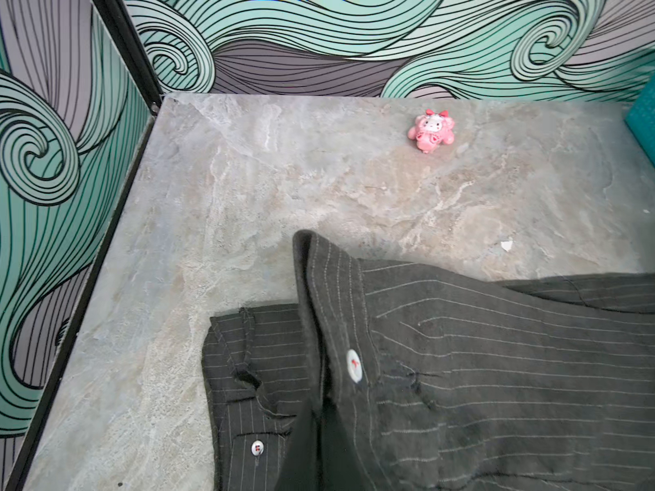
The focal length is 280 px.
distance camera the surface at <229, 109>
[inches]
19.5 in

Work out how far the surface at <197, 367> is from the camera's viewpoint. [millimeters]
300 mm

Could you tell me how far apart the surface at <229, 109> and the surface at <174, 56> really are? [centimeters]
13.8 cm

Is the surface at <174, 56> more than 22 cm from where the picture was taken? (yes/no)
yes

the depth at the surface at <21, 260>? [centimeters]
29.5 cm

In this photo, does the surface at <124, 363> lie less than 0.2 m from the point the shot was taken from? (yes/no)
no

